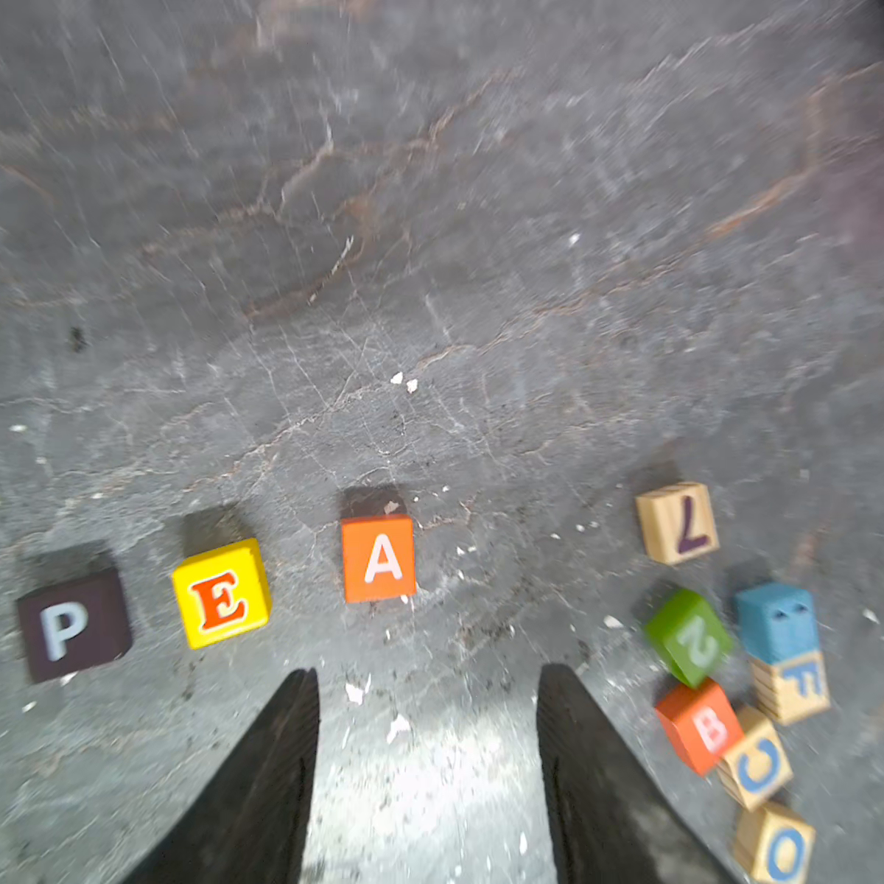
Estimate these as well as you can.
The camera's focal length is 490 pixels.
- Would lifting the blue block located at column 776, row 605 straight up in the picture leave it on the left side of the image?
(A) no
(B) yes
- (A) no
- Does the green block located at column 692, row 642 fall inside the right half of the frame?
(A) yes
(B) no
- (A) yes
- Suppose the bare wooden block located at column 678, row 520 was the goal and the gripper had been traveling to the left as the camera sees it. Has it overshot or stopped short?
(A) overshot
(B) stopped short
- (A) overshot
